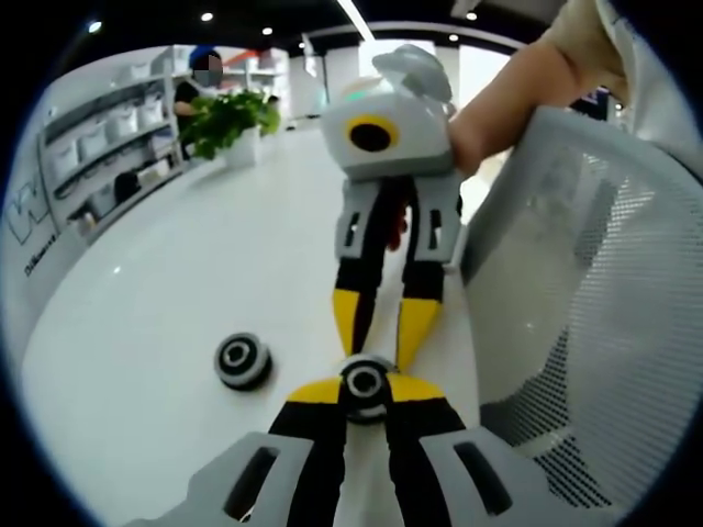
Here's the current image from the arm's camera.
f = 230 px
Which one is more in the foreground, the point at <289, 217> or the point at <449, 182>?
A. the point at <449, 182>
B. the point at <289, 217>
A
What's the depth of the point at <415, 362> in this frame?
A. 16.8 in
B. 9.9 in
C. 28.5 in
D. 5.8 in
D
Range to the point at <346, 187>?
A. 1.5 in
B. 3.2 in
C. 6.8 in
C
So how far away from us is the point at <245, 394> in this picture?
A. 2.7 in
B. 0.7 in
C. 1.4 in
D. 5.2 in
D
Given 6 in, is the point at <433, 101> nearer the camera than that?
A. Yes
B. No
A
The point at <415, 362> is how far from the point at <433, 101>?
A. 12.5 in
B. 24.1 in
C. 6.5 in
C
